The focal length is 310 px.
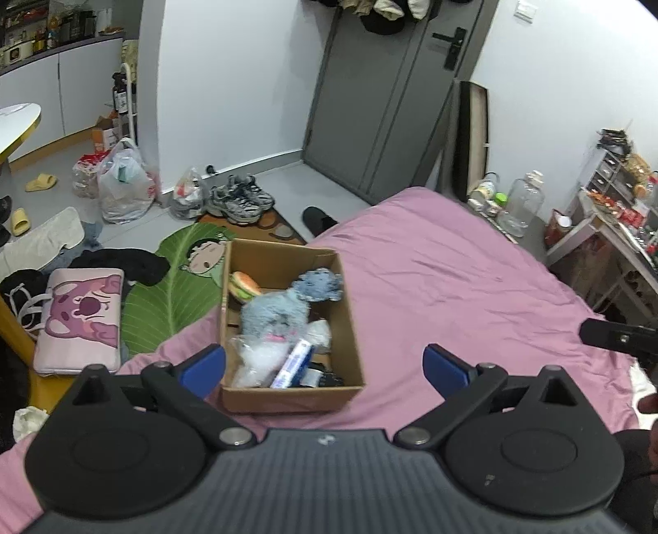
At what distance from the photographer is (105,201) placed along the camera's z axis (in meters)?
1.01

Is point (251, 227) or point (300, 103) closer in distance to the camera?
point (251, 227)

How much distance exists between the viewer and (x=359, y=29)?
3.823 ft

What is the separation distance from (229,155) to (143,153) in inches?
17.04

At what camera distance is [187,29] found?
77.1cm

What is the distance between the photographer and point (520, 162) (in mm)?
1043

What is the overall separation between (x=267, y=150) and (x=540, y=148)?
1361 millimetres

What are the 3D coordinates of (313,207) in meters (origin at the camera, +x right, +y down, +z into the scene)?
(-0.051, -0.319, 1.443)

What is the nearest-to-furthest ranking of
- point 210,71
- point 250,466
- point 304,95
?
point 250,466 < point 210,71 < point 304,95

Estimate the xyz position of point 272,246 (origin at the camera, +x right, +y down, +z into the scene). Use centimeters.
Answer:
(-6.9, -3.7, 40.5)

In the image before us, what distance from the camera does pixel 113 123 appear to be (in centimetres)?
119.4

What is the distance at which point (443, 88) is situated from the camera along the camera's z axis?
1.10 meters

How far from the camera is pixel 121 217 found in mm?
1092

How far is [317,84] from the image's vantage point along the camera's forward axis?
58.30 inches

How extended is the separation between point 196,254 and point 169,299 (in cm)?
23.5

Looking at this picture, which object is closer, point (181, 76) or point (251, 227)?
point (181, 76)

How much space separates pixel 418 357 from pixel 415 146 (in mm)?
1186

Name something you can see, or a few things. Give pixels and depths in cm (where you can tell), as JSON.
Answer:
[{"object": "open brown cardboard box", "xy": [354, 329]}, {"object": "shaggy blue-grey plush toy", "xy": [276, 316], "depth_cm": 37.2}, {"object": "pink bear-print cushion", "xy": [80, 321], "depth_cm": 67.6}, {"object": "pink bedsheet", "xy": [432, 271], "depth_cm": 59.5}, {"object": "crinkled clear plastic bag", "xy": [259, 362]}, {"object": "green leaf-shaped rug", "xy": [173, 288], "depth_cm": 96.9}]
